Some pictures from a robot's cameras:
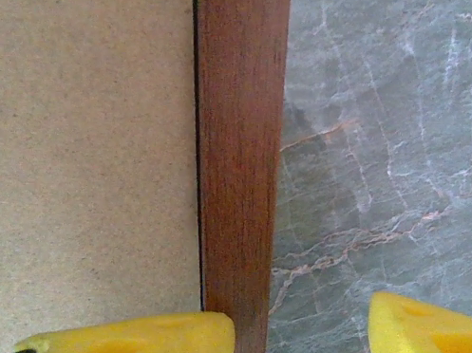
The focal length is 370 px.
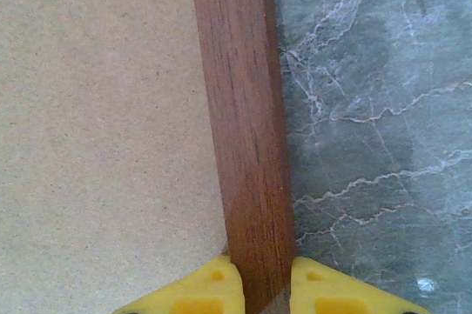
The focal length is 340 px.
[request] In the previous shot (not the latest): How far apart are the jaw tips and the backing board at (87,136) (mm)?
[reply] about 60 mm
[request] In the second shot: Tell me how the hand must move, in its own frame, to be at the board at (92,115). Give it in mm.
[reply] 52 mm to the left, 38 mm up, 24 mm forward
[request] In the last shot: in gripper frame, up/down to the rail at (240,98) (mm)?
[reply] 48 mm up
